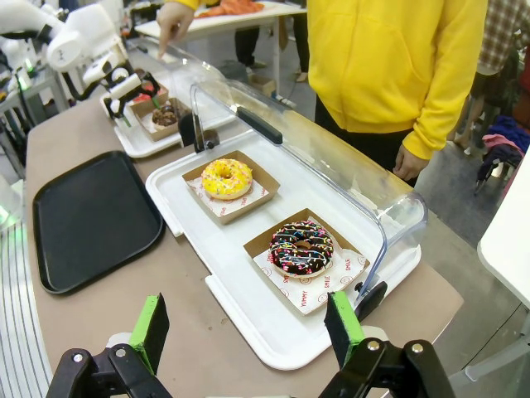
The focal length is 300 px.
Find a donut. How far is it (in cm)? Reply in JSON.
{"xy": [301, 248], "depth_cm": 45.2}
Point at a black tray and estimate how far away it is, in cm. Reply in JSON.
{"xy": [96, 215], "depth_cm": 56.0}
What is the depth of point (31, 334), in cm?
46.9
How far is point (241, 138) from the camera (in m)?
0.656
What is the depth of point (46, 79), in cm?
134.7
